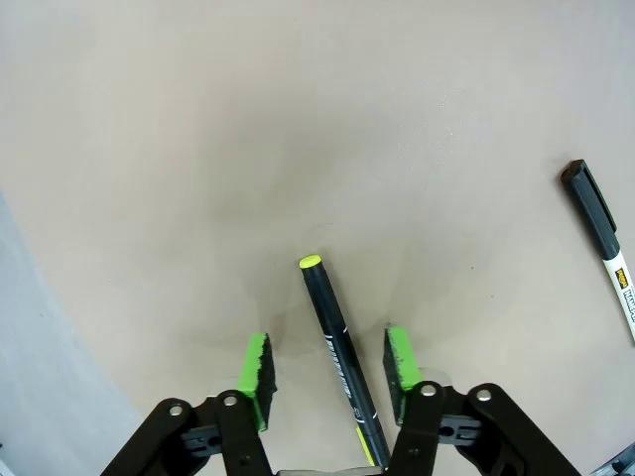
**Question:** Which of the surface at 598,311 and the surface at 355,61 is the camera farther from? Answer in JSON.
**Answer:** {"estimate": "surface at 598,311"}

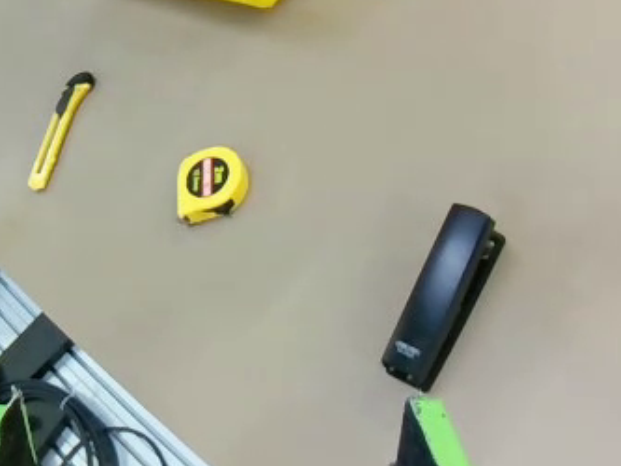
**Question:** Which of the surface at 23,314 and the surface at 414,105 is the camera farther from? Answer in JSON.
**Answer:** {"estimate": "surface at 23,314"}

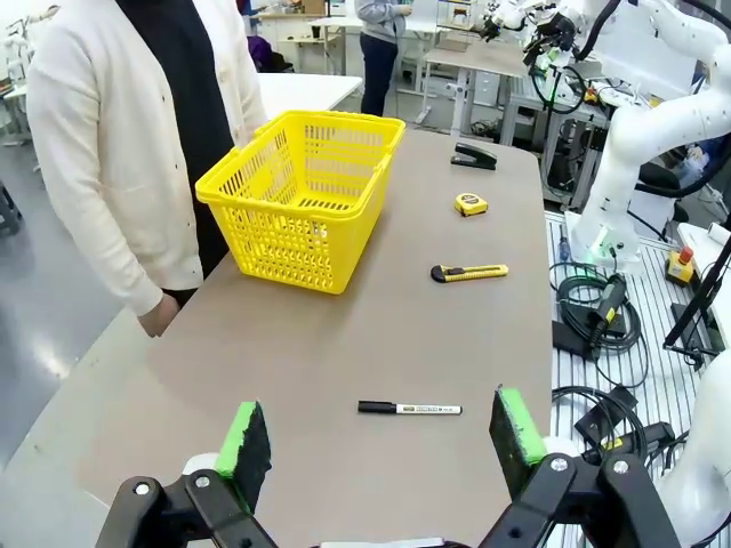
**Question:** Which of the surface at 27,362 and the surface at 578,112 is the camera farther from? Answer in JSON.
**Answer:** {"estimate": "surface at 578,112"}

